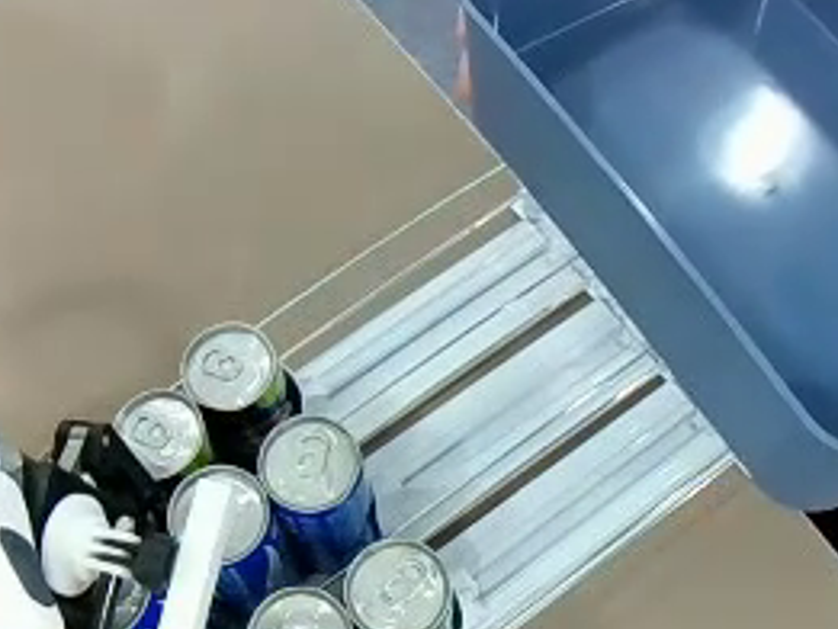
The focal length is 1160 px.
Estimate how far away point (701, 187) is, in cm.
54.5
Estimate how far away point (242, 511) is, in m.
0.55
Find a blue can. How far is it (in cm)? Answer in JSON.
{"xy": [316, 482], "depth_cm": 56.1}
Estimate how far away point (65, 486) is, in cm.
42.7
